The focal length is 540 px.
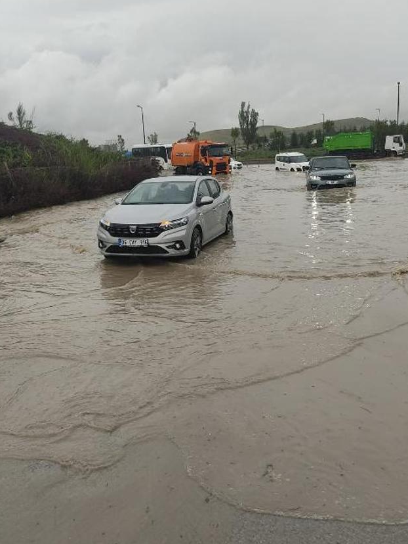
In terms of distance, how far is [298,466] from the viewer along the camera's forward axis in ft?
11.0

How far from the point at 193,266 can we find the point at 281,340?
156 inches

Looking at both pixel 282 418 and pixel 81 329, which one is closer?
pixel 282 418

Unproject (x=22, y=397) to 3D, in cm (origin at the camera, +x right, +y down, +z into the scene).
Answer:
(-146, 101, 437)

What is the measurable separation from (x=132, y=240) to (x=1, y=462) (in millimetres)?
6055

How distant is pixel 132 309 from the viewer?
22.9 ft

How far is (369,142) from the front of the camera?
5526 cm

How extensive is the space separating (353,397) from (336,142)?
54.7m

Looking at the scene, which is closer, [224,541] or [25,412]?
[224,541]

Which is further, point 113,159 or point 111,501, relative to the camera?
point 113,159

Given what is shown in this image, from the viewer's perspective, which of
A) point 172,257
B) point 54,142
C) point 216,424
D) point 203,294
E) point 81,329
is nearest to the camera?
point 216,424

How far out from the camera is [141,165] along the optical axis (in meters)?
33.4

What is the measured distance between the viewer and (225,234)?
12635 millimetres

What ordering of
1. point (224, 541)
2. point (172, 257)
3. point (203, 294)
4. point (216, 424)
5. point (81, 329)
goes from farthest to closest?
1. point (172, 257)
2. point (203, 294)
3. point (81, 329)
4. point (216, 424)
5. point (224, 541)

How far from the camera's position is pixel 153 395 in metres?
4.37

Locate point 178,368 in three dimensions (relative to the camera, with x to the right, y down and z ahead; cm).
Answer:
(-24, 87, 493)

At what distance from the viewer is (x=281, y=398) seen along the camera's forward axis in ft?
14.0

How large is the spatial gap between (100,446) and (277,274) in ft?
18.0

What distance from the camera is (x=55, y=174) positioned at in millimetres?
23211

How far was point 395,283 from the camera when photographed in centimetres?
795

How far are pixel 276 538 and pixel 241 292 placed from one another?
5.11m

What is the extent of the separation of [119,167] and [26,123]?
12640 mm

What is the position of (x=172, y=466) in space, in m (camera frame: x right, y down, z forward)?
(-0.19, 1.19, 3.36)
